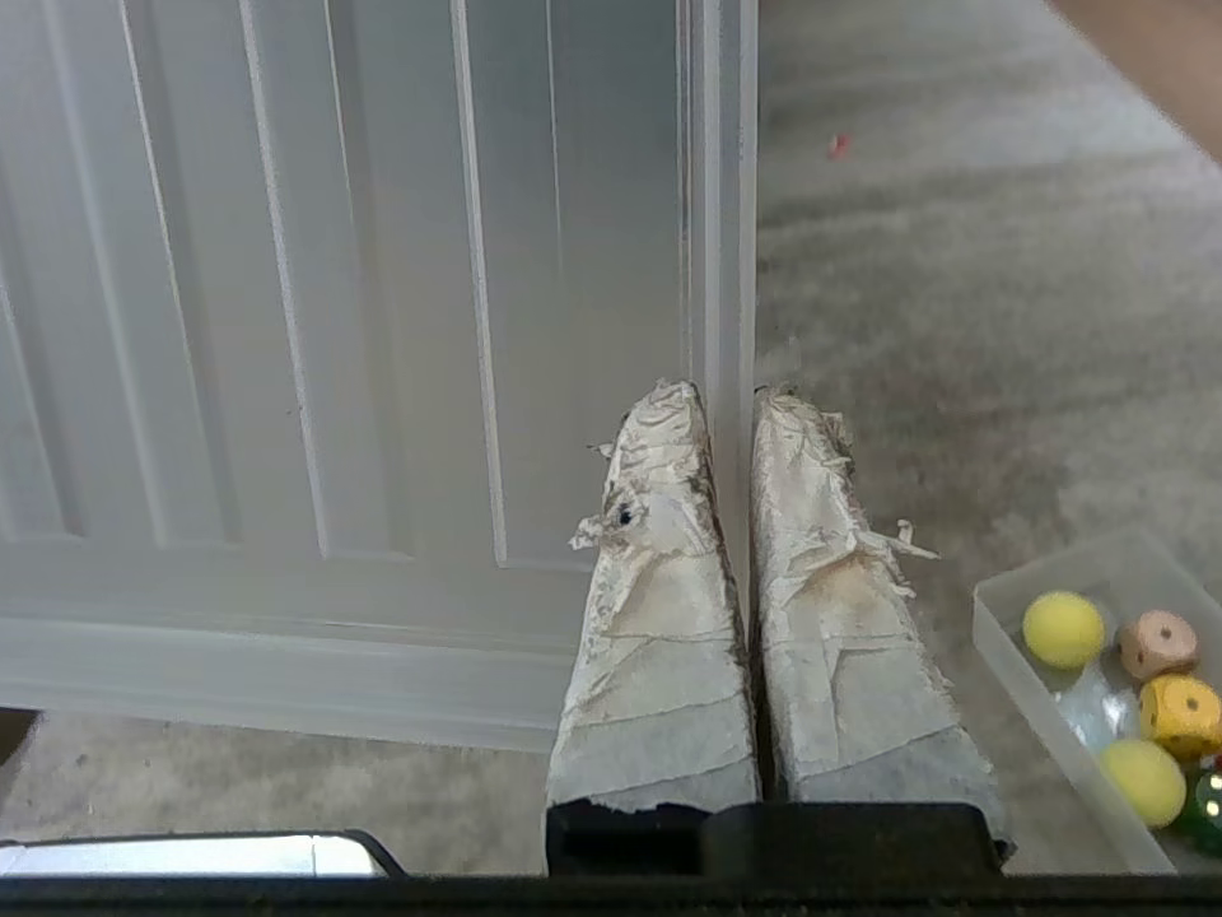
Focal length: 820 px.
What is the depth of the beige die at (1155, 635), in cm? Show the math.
Real span ~ 5.1 cm
Edges: (1149, 612), (1166, 673)
Span in the image = sqrt((1166 - 1149)**2 + (673 - 612)**2) = 63 px
Distance = focal length * real span / span in the image = 820 * 5.1 / 63 = 66.4 cm
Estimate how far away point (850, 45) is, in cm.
156.1
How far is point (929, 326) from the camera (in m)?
1.036
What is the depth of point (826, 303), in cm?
108.7
